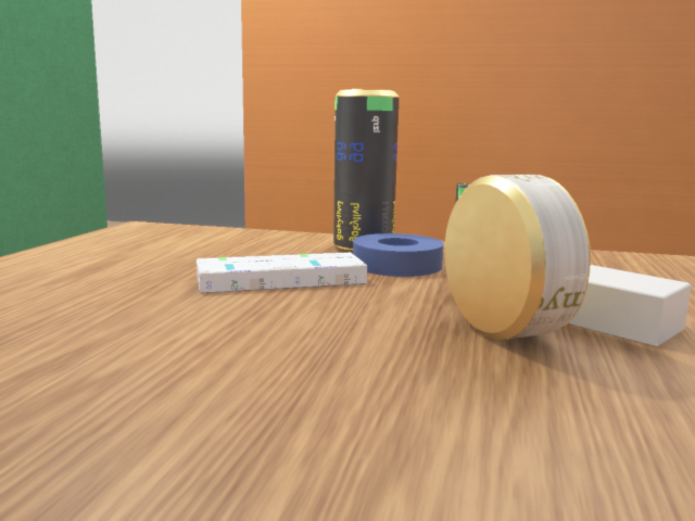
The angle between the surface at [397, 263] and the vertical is 0 degrees.
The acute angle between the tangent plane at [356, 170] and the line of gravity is 0 degrees.
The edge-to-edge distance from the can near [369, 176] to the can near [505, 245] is 156 mm.
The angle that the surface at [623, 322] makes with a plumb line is 0 degrees.
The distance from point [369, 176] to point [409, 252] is 89 mm.
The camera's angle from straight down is 77 degrees.
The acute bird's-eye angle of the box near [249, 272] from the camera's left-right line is 16 degrees.
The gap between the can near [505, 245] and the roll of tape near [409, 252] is 84 mm.
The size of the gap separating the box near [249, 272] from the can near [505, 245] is 79 mm.
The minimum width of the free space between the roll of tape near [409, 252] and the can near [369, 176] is 5 mm.
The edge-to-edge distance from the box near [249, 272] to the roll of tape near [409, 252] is 6 mm.
